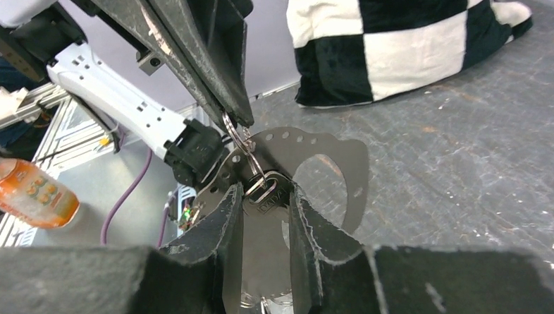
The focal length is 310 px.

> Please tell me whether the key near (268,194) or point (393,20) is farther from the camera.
point (393,20)
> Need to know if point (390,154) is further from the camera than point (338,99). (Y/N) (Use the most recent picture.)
N
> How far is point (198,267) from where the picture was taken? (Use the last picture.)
approx. 5.2 centimeters
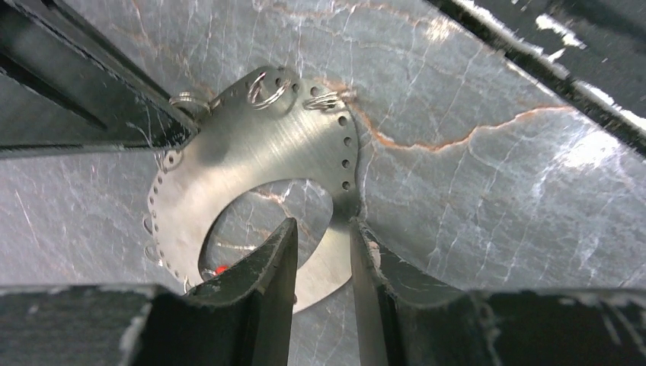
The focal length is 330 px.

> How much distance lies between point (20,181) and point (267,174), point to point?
approx. 34.7 centimeters
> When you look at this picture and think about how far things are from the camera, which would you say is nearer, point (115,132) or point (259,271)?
point (259,271)
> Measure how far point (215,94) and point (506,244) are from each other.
approx. 15.4 centimeters
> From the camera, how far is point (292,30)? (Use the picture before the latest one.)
approx. 56.6 centimeters
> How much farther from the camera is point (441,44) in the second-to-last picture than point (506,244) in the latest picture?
38.0 centimeters
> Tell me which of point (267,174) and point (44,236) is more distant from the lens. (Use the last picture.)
point (44,236)
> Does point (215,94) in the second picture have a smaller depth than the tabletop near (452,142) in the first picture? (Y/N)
Y
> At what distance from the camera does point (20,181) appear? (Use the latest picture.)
approx. 34.9 centimeters
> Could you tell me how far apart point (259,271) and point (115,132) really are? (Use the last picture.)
approx. 10.0 centimeters
